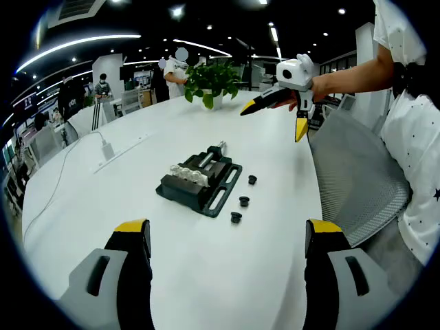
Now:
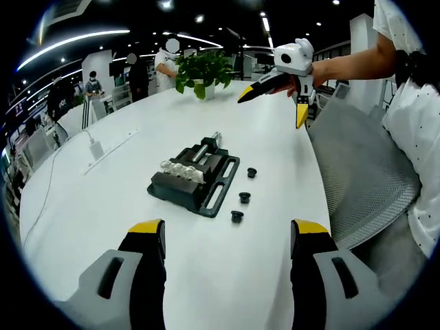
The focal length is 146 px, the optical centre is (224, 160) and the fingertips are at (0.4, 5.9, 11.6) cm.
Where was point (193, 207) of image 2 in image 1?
[197, 207]
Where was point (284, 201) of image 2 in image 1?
[281, 205]
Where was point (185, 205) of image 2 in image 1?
[190, 205]
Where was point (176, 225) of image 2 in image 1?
[180, 223]
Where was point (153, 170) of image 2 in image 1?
[163, 173]
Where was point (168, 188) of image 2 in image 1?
[176, 189]
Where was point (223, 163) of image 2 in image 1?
[226, 170]
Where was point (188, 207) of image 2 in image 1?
[193, 207]
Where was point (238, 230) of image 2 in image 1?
[237, 230]
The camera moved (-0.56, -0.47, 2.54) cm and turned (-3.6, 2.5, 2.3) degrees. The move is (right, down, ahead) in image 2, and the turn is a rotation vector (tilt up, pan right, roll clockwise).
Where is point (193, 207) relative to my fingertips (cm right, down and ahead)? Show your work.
In image 1: (197, 207)
Lens distortion: small
With the camera's turn undone = (197, 207) rotated by (3.6, -2.5, -2.3) degrees = (193, 199)
Disparity in y = 199 - 207 = -8 px, too small to triangulate
Estimated depth ~ 20.1 cm
Right of the camera ~ -4.6 cm
Down from the camera ~ 6.8 cm
Offset = (right, down, depth) - fingertips = (-4.6, 6.8, 20.1) - (0.4, 5.9, 11.6) = (-5.0, 0.9, 8.5) cm
If I closed now, would that point be between the fingertips? no
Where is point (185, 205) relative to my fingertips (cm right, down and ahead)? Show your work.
In image 1: (190, 205)
Lens distortion: small
With the camera's turn undone = (190, 205) rotated by (3.6, -2.5, -2.3) degrees = (186, 197)
Disparity in y = 197 - 205 = -8 px, too small to triangulate
Estimated depth ~ 20.5 cm
Right of the camera ~ -5.8 cm
Down from the camera ~ 6.7 cm
Offset = (right, down, depth) - fingertips = (-5.8, 6.7, 20.5) - (0.4, 5.9, 11.6) = (-6.2, 0.8, 8.9) cm
If I closed now, would that point be between the fingertips? no
